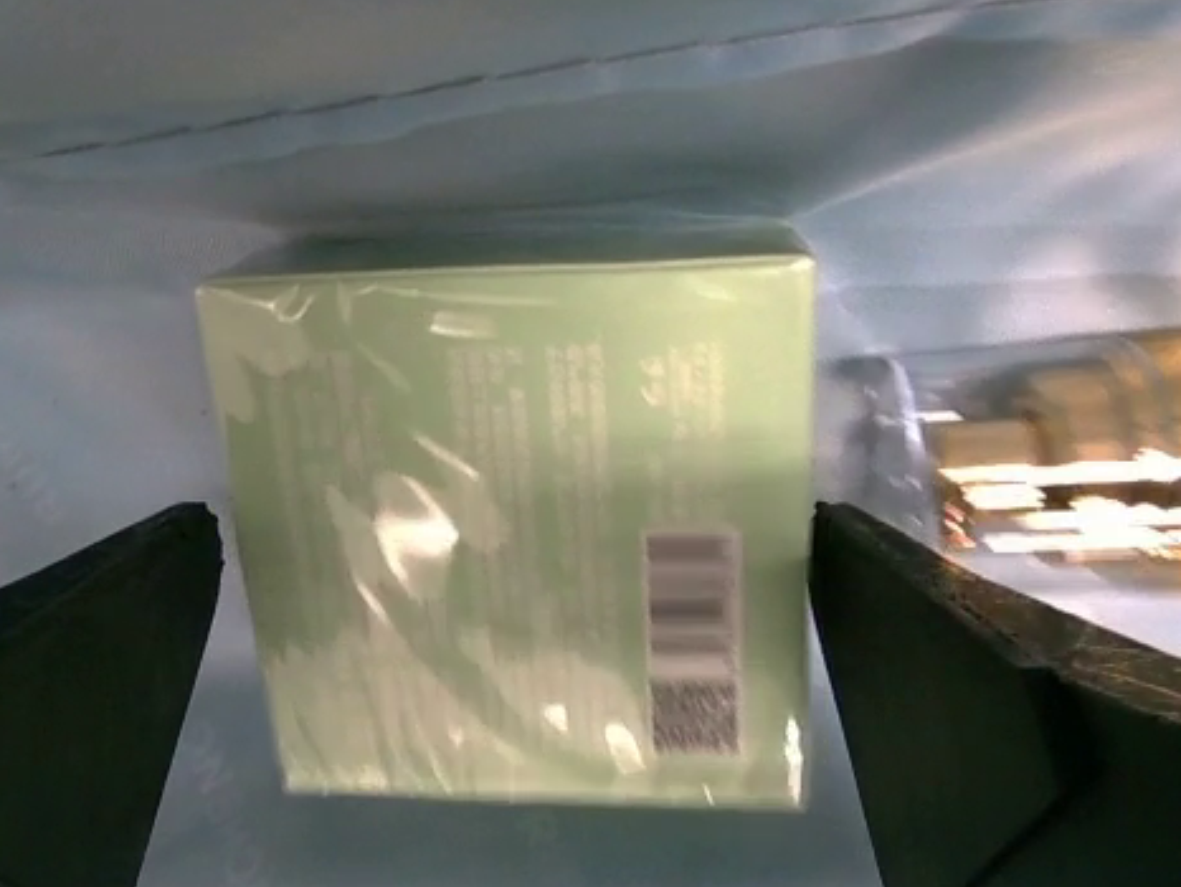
true width of the green box = 3.1 inches
